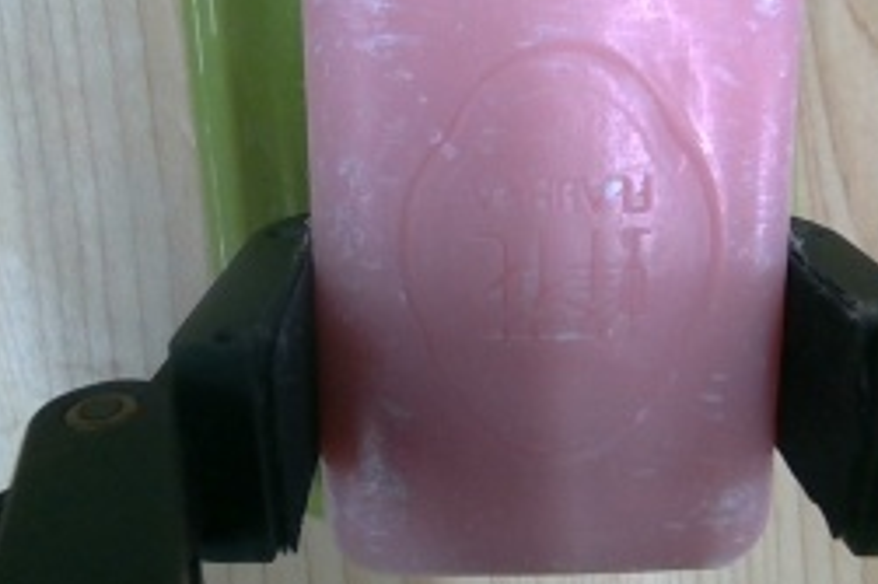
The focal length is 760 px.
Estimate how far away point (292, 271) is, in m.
0.075
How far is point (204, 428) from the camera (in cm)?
6.4
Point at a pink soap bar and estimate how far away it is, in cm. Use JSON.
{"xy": [554, 22], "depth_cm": 6.4}
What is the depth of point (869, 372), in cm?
7.0
